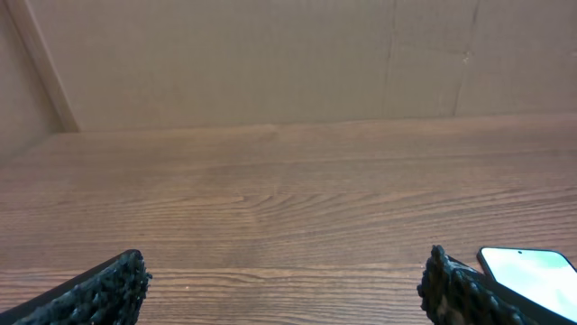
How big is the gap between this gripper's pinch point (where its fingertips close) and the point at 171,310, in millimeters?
226

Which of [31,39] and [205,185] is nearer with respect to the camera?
[205,185]

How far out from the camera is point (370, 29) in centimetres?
53.1

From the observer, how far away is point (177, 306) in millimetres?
270

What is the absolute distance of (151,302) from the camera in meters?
0.275

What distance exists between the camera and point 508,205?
0.358 m

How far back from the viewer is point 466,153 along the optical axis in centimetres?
46.7

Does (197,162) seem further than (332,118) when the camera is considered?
No

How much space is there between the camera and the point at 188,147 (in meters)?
0.550

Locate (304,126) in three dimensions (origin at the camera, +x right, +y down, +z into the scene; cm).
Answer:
(3.0, -7.4, 59.8)

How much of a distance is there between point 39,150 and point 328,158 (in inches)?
22.86

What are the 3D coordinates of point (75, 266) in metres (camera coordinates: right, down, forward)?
(-0.235, 0.114, 0.319)

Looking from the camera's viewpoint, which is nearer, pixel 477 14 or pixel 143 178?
pixel 143 178

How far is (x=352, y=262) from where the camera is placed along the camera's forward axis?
0.985 ft

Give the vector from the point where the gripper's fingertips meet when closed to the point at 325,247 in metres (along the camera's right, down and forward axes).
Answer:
(0.040, 0.058, 0.224)

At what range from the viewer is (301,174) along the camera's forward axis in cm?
44.7

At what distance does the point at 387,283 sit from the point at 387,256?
0.033 metres

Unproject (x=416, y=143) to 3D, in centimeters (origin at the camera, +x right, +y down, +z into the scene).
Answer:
(22.1, -3.3, 50.7)

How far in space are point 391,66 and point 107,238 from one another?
1.784 ft

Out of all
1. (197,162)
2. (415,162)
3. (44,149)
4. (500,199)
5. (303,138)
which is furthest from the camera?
(44,149)

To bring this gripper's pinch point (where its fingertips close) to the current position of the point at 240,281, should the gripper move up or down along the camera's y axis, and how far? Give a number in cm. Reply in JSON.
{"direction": "down", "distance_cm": 8.3}

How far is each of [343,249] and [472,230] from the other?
0.149m

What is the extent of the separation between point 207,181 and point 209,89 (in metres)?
0.230

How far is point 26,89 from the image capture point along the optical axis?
1.942 feet

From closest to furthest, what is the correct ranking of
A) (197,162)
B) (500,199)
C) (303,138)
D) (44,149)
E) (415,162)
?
(500,199) → (415,162) → (197,162) → (303,138) → (44,149)

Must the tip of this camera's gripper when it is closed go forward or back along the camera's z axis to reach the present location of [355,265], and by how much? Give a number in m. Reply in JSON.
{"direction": "forward", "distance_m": 0.200}

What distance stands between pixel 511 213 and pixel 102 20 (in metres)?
0.714
